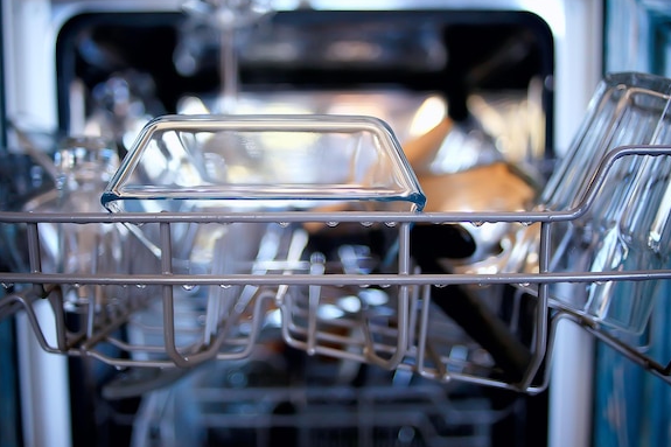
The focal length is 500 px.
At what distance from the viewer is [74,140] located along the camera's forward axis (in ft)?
1.36

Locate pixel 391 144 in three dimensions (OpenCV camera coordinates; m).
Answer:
(0.03, -0.05, 0.30)

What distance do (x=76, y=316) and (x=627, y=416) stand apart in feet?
2.17

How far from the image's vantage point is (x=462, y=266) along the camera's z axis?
1.43 feet

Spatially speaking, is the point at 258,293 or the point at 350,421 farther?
the point at 350,421

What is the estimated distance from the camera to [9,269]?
0.46 meters

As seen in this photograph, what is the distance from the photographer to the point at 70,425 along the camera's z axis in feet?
1.96

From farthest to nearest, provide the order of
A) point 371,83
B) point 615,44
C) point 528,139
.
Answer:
1. point 371,83
2. point 528,139
3. point 615,44

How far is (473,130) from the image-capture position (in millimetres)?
792

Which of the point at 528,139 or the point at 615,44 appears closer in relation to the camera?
the point at 615,44

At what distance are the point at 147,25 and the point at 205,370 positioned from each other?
0.51 metres

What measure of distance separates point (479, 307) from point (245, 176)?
299 millimetres

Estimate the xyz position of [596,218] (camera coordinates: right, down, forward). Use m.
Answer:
(0.20, 0.00, 0.38)

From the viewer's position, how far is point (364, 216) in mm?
268

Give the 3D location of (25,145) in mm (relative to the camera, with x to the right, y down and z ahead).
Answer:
(-314, -79, 510)

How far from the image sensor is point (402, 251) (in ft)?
0.96

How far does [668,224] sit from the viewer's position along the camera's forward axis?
0.33 metres

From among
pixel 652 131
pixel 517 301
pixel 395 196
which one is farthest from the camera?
pixel 517 301

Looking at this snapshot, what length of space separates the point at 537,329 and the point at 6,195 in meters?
0.45

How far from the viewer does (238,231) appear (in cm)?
58

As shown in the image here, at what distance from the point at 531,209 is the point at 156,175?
321 mm

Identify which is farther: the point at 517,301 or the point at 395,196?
the point at 517,301

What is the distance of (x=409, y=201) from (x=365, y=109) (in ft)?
2.29
